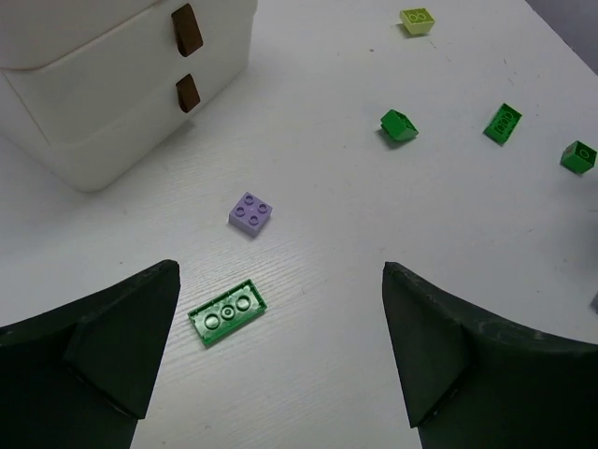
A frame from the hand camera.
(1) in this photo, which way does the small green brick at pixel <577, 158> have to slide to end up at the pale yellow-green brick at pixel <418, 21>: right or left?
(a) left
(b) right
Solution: (a)
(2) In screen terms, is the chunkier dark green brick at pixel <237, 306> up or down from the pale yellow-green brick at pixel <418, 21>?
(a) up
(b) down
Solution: (b)
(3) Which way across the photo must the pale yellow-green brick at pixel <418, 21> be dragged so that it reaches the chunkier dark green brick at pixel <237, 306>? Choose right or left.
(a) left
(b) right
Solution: (a)
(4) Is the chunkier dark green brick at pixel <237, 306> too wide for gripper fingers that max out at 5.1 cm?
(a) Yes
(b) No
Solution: (b)
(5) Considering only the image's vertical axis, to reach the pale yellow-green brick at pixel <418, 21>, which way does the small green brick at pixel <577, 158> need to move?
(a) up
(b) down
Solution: (a)
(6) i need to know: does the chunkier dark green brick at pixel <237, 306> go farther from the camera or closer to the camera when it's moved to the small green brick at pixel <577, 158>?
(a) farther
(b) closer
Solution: (a)
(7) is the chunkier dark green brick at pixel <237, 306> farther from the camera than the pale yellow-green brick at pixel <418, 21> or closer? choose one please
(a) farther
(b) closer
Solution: (b)
